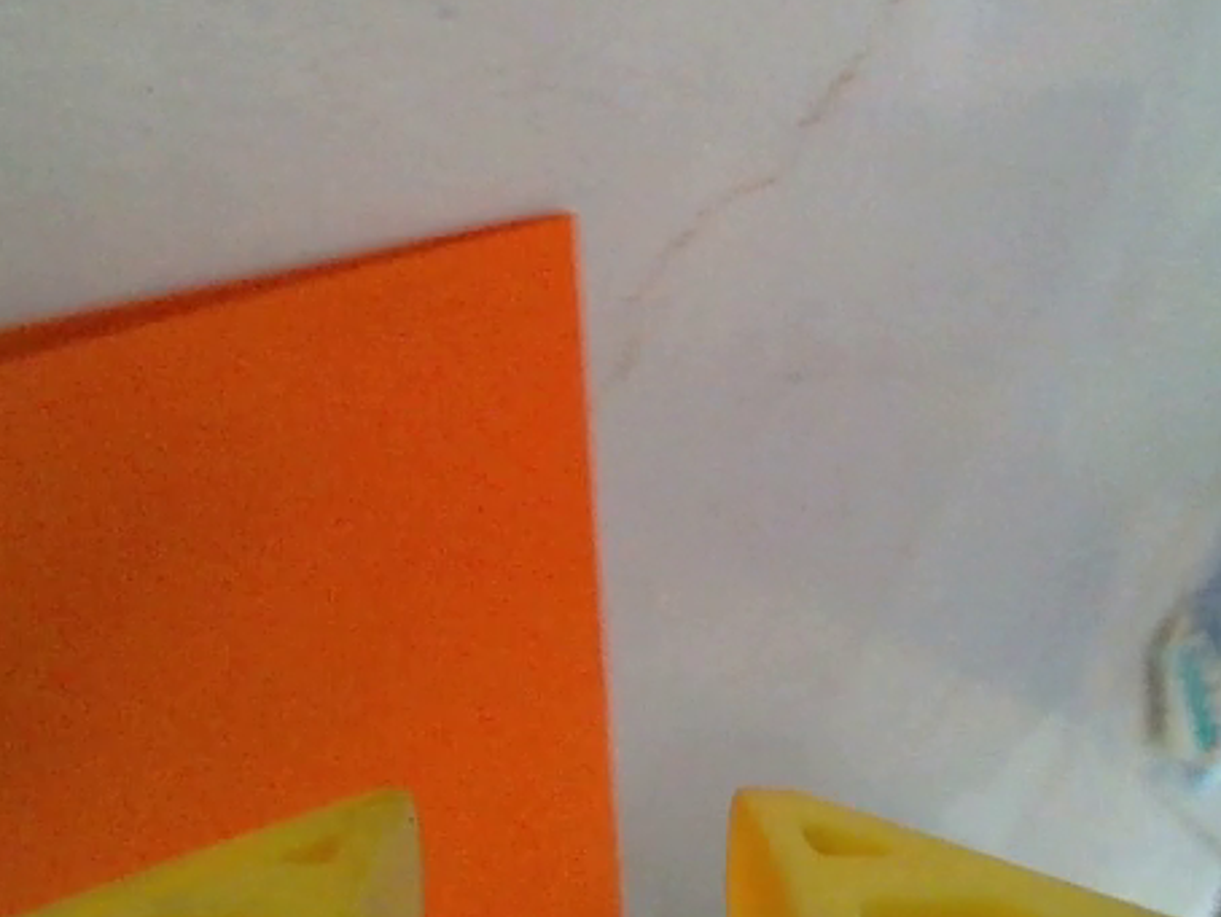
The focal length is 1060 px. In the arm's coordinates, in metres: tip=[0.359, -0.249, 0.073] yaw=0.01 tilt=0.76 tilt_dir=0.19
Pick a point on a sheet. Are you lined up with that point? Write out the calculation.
Sheet: pixel (208, 617)
Going straight down, the gripper lands at: (276, 634)
Offset right in the image ≈ -0.009 m
Offset up in the image ≈ 0.005 m
Image right, in the arm's axes = (cos(yaw), sin(yaw)) = (cos(0.01), sin(0.01)) = (1.000, 0.010)
Image up, in the arm's axes = (-sin(yaw), cos(yaw)) = (-0.010, 1.000)
Move = offset right × image right + offset up × image up = -0.009 × (1.000, 0.010) + 0.005 × (-0.010, 1.000) = (-0.009, 0.005) m
Target = tip + move = (0.359, -0.249) + (-0.009, 0.005) = (0.350, -0.244) m
Distance to move = √((-0.009)² + 0.005²) = 0.010 m
Lined up (within 0.02 m)? 0.010 < 0.02, so yes
